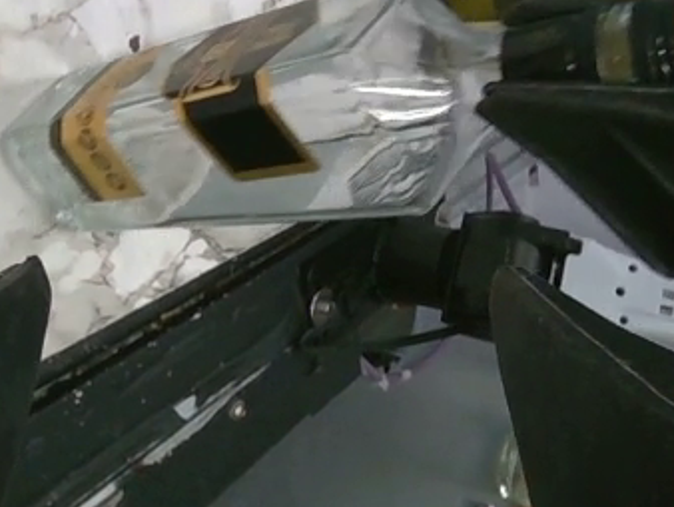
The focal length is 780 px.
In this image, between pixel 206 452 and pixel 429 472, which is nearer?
pixel 206 452

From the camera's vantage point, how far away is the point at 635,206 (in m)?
0.235

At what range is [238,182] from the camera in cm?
27.8

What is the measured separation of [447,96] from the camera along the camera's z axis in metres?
0.234

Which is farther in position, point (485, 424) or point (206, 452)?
point (485, 424)

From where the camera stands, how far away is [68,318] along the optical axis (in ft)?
1.281

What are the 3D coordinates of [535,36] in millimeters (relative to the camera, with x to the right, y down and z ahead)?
(57, -63, 224)

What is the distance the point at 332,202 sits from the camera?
0.265m

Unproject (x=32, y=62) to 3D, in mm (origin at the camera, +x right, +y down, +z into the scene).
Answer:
(-141, -88, 350)

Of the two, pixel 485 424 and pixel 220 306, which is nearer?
pixel 220 306

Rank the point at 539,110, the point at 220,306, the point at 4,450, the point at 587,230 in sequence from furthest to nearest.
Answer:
the point at 587,230 → the point at 220,306 → the point at 539,110 → the point at 4,450

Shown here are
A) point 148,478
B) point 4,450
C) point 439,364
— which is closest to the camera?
point 4,450

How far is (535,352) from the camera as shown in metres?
0.123

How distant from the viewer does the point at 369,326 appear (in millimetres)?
623

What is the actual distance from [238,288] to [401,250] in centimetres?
14.8

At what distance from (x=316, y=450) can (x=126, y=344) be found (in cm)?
21.3

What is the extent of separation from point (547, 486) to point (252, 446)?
1.396 ft

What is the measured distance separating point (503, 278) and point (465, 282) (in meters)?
0.401

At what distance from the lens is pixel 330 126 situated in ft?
0.798

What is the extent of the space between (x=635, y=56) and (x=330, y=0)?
0.327 ft

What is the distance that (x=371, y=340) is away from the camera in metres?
0.626

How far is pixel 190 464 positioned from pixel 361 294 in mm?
187

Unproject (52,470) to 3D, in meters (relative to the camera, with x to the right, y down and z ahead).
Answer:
(-0.144, 0.109, 0.399)
